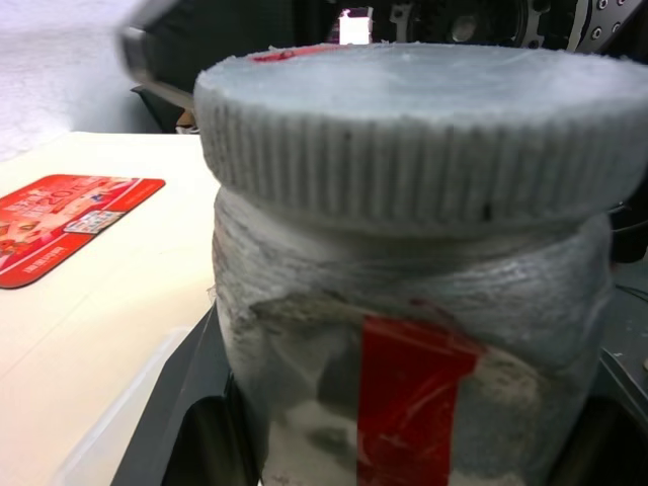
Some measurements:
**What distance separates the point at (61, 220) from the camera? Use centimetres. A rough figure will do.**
Estimated at 50 cm.

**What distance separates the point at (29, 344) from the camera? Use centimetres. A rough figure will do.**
Estimated at 32 cm.

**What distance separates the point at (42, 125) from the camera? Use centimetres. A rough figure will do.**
Estimated at 83 cm.

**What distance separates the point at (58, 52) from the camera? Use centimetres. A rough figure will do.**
Estimated at 89 cm.

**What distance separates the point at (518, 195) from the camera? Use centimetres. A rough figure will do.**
Estimated at 5 cm.

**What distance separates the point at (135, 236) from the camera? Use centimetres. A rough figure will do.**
Estimated at 46 cm.

